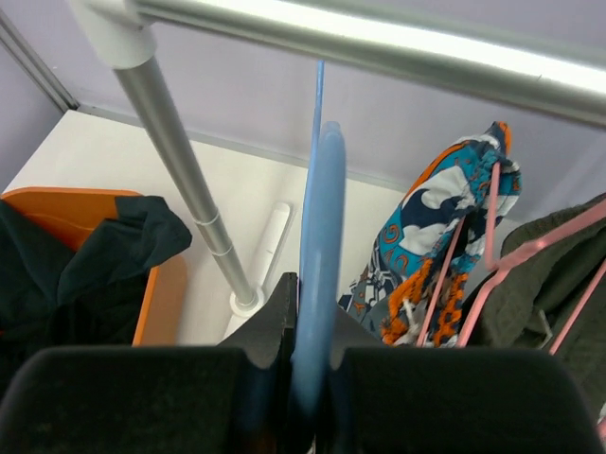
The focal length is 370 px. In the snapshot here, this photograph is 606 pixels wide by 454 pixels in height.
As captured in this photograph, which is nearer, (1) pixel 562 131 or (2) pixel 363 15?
(2) pixel 363 15

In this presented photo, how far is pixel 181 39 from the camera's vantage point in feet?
1.83

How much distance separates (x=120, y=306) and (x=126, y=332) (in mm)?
40

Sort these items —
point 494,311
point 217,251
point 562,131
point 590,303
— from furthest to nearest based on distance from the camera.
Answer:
point 562,131
point 217,251
point 590,303
point 494,311

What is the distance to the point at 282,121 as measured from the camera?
2.144 ft

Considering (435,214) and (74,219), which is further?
(74,219)

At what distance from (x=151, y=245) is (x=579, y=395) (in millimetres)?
503

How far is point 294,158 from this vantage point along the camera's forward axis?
2.389ft

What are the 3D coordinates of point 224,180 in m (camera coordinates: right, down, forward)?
(-0.157, -0.098, 0.710)

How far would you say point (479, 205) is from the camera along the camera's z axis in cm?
28.6

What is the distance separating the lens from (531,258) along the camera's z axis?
28.7 centimetres

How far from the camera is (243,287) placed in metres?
0.49

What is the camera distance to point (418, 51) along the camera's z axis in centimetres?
10.8

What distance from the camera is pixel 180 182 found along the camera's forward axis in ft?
0.82

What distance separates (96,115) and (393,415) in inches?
37.19

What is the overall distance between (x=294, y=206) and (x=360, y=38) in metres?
0.57

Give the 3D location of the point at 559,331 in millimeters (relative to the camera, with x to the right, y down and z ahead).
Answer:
(193, 77, 281)
